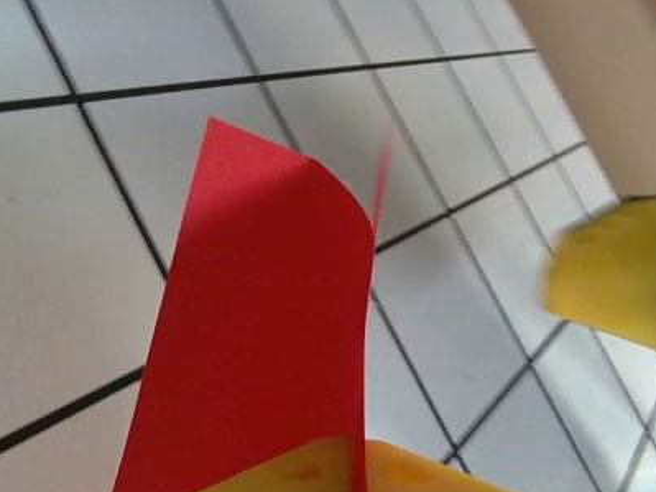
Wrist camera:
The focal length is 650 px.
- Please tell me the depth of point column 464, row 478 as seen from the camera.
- 79 millimeters
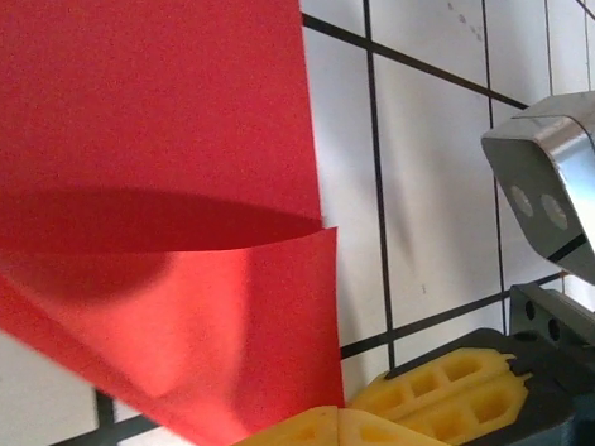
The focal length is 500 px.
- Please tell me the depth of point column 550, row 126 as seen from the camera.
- 109 millimeters
